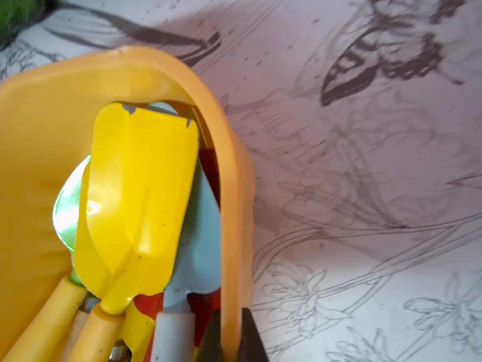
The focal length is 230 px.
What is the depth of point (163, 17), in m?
0.161
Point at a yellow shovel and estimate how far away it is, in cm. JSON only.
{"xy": [145, 143], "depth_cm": 10.6}
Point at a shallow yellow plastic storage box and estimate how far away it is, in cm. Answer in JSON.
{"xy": [36, 125], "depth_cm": 13.3}
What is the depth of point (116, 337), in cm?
11.8
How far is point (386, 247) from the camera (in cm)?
12.6
